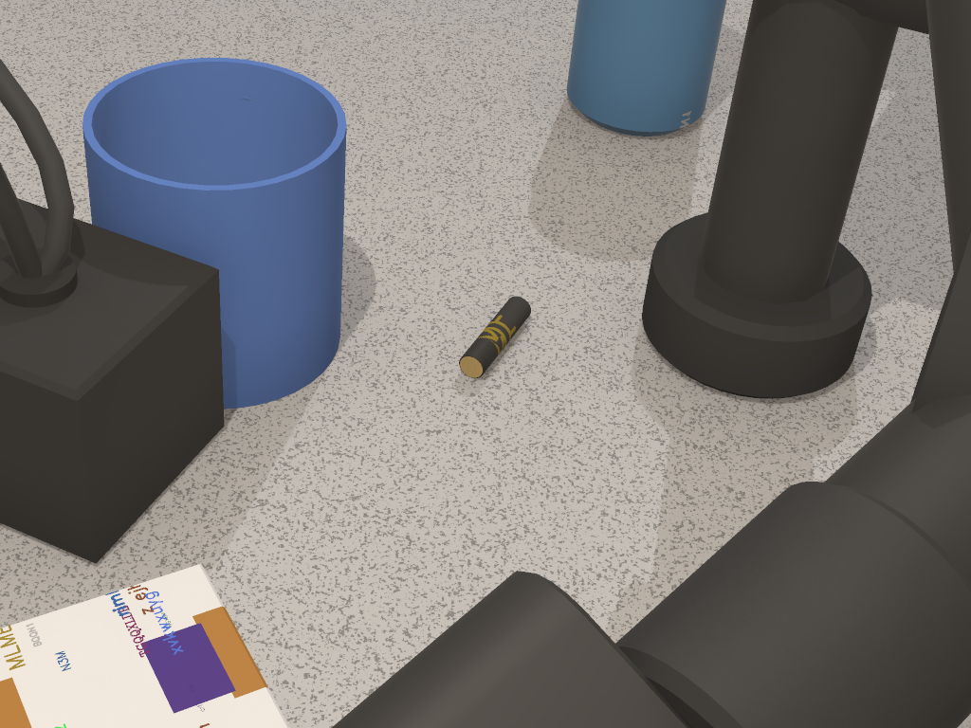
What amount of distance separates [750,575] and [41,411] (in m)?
0.24

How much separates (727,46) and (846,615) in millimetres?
559

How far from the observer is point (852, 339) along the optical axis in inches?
22.40

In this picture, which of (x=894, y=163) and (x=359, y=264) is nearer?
(x=359, y=264)

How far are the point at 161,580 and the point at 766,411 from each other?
0.892 ft

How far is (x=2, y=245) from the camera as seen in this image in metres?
0.49

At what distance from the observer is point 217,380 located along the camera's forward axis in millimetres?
515

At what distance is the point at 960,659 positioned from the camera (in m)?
0.29

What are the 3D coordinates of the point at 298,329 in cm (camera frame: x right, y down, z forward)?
(-6.7, -1.2, 53.5)

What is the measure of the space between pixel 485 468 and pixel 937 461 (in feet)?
0.78

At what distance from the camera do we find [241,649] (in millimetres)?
357

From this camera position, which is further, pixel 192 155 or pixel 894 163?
pixel 894 163

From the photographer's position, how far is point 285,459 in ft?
1.72

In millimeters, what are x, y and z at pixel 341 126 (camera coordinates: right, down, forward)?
(-50, -82, 521)

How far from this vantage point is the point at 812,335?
55.2 centimetres

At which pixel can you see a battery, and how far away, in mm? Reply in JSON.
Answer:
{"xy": [495, 337], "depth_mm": 571}

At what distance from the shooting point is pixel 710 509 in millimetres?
523

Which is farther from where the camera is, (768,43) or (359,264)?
(359,264)
